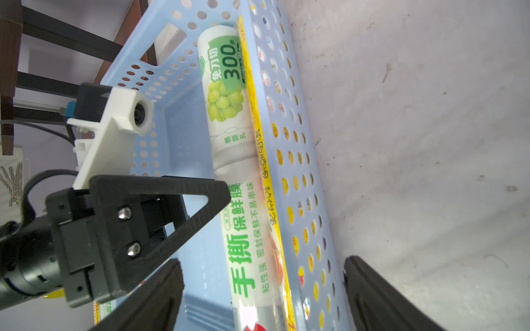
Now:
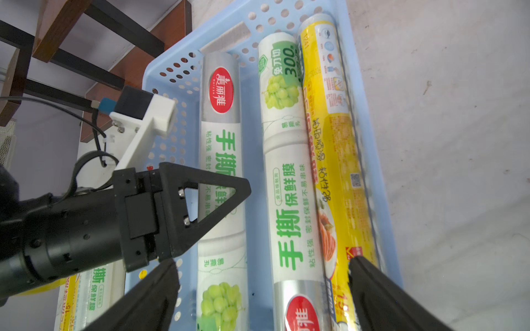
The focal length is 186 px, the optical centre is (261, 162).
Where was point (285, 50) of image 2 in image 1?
[223, 48]
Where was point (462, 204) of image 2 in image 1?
[427, 218]
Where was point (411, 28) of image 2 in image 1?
out of view
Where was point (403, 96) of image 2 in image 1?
[360, 86]
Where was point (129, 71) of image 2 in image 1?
hidden
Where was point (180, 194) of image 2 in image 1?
moved
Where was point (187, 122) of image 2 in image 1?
[157, 133]
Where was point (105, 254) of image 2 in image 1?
moved
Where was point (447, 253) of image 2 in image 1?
[411, 273]
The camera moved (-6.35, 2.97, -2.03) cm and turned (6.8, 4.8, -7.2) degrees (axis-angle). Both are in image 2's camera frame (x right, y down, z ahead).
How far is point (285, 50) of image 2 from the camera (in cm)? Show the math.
Match in image 1: (223, 48)
Lens distortion: small, but non-square pixels can throw off triangulation
Depth by eye ≈ 19.4 cm
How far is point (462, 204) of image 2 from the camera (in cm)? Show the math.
Match in image 1: (427, 218)
Lens distortion: small
Without the rotation = (427, 218) rotated by (-6.8, -4.8, 7.2) degrees = (399, 258)
Shift in x = 399 - 462 = -63 px
Pixels from centre = 399 - 261 = 138 px
Depth = (focal length · move right - pixels from centre · move ahead) / shift = (186 · (-6.35) - 138 · (-2.03)) / (-63) = (-1181.1 - (-280.14)) / (-63) = -900.96 / (-63) = 14.3 cm
